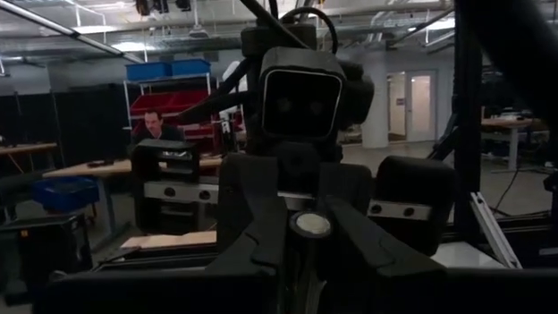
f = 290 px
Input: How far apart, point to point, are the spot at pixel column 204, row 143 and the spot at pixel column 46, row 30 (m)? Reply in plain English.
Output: I'd say 3.00 meters.
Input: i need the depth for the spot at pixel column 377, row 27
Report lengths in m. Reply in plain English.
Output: I'd estimate 4.51 meters.
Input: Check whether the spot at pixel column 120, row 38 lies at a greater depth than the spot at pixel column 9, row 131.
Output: yes
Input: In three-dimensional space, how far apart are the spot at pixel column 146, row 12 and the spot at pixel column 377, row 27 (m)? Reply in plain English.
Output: 3.43 meters
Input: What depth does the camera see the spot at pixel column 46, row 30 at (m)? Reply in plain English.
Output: Depth: 4.19 meters.
